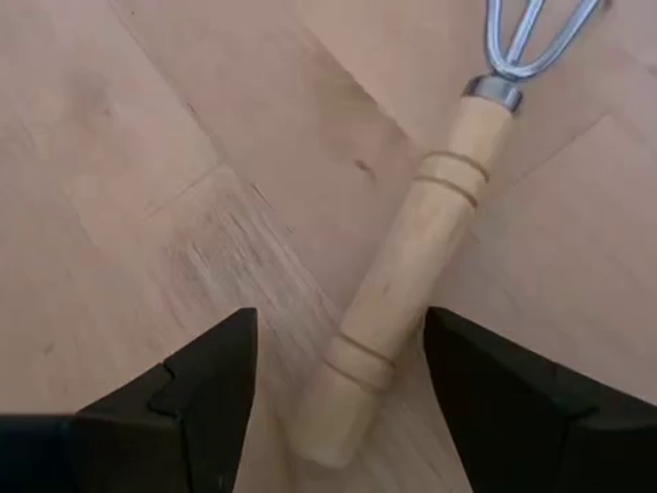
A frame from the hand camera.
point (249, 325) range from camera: 94 millimetres.
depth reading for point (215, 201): 134 millimetres.
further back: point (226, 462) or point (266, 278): Point (266, 278).
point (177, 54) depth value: 150 millimetres.
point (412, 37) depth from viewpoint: 148 millimetres.
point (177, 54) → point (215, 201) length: 58 millimetres.
